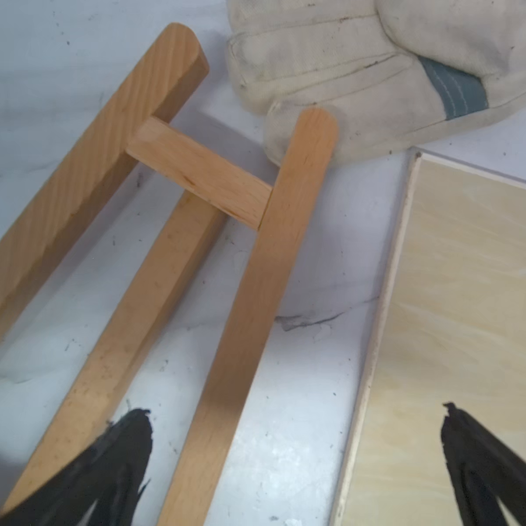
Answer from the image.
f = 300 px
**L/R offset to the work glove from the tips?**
2.3 in right

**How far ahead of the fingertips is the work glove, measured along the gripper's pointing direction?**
Roughly 4.5 in

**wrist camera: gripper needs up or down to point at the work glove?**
Up

